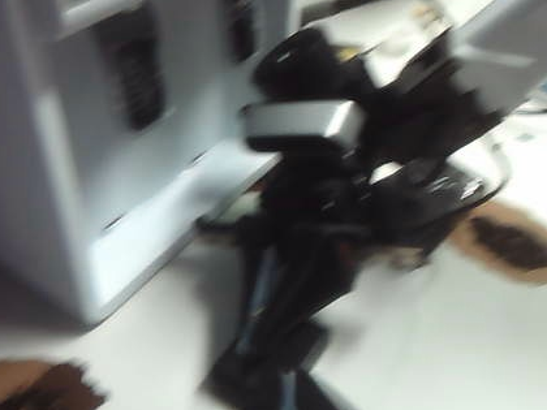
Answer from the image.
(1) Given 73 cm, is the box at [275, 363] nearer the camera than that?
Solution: Yes
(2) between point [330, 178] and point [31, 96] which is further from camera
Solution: Point [330, 178]
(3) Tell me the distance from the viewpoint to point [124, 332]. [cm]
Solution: About 41.0 cm
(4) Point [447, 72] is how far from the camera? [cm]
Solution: About 34.1 cm
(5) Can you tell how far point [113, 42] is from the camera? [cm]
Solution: About 32.7 cm
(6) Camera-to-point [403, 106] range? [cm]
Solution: About 36.2 cm
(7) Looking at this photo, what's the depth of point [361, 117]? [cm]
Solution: About 35.3 cm
